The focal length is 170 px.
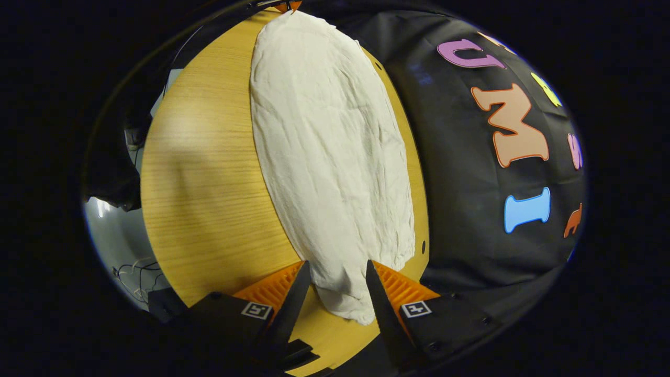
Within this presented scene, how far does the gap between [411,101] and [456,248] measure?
2.574 ft

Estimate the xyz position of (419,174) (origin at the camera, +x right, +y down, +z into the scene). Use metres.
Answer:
(0.323, -0.079, 0.588)

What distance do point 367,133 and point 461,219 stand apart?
22.88 inches

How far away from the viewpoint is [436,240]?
2.026 ft

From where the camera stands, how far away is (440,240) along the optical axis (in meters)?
0.60

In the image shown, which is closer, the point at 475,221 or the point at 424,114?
the point at 475,221

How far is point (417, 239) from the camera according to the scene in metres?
0.48

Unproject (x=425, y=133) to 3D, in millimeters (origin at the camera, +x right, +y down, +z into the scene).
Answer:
(394, -292, 615)

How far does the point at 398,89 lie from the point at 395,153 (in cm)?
62.3

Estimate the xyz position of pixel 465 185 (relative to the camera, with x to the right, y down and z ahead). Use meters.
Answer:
(0.511, -0.031, 0.513)

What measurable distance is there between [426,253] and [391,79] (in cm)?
98.3

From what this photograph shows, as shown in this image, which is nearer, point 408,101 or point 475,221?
point 475,221

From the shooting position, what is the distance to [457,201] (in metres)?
0.54

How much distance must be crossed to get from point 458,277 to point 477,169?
550 mm

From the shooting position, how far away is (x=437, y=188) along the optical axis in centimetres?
60.8

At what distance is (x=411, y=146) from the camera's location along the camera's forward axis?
58.1 centimetres

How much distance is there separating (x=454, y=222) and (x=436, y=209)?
4.13 inches

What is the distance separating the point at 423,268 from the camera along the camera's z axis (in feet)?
1.80

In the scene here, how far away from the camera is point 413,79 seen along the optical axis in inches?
22.32

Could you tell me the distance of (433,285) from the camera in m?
0.61
